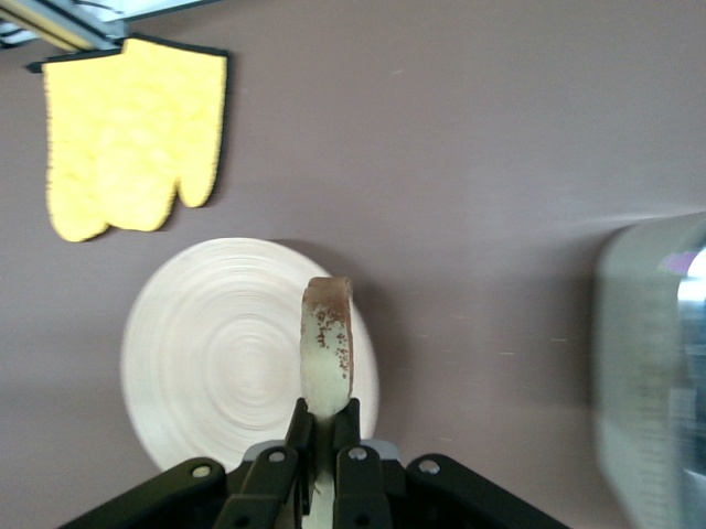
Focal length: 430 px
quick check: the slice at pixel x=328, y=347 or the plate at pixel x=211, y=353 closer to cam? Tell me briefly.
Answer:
The slice is closest.
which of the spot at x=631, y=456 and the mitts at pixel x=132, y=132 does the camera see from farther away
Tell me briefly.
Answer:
That's the mitts at pixel x=132, y=132.
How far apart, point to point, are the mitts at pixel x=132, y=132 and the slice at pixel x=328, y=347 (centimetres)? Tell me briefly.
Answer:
Straight line: 47.2 centimeters.
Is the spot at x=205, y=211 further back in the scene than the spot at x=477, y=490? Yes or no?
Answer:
yes
